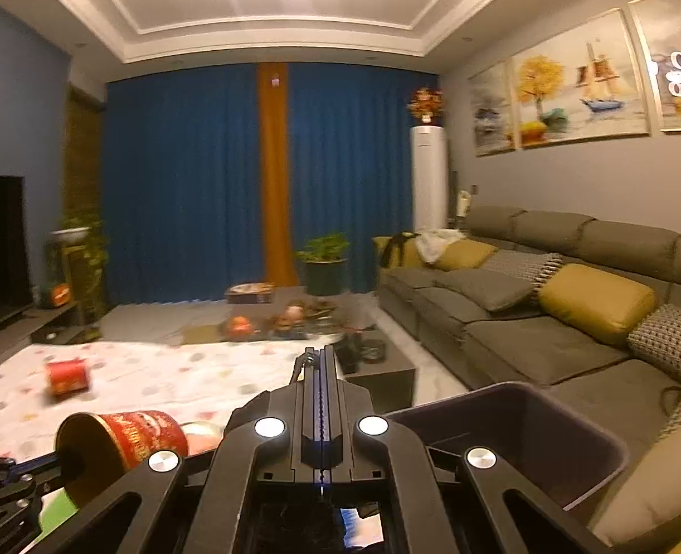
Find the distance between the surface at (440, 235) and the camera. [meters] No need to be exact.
Roughly 2.75 m from the viewpoint.
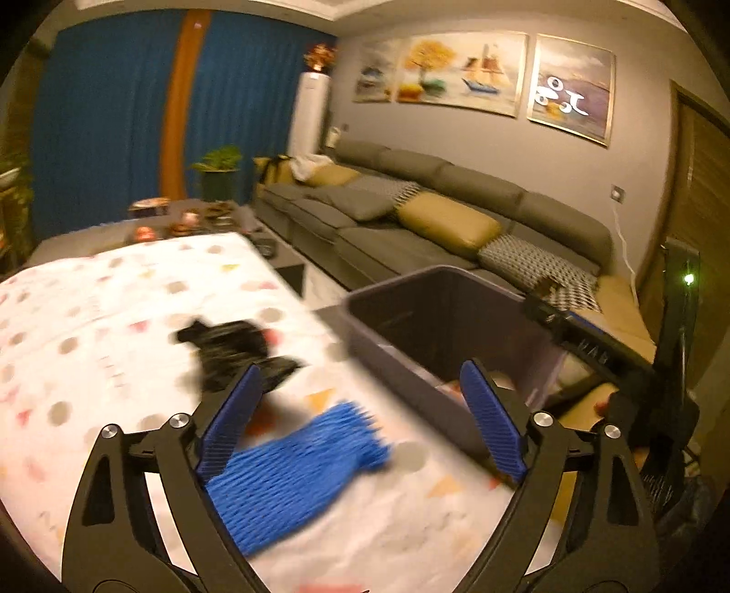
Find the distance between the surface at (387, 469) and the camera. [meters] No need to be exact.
Roughly 0.18 m from the viewpoint.
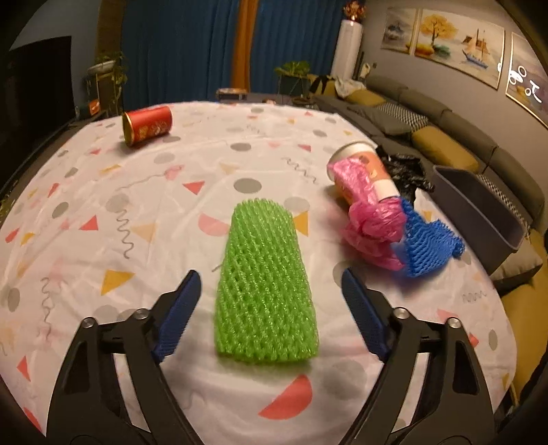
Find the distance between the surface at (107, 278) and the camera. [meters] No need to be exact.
Roughly 0.13 m from the viewpoint.
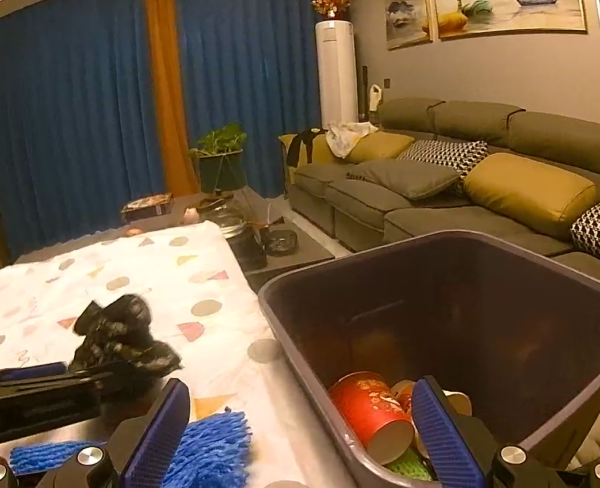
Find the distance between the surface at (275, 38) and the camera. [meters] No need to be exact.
Roughly 2.98 m from the viewpoint.
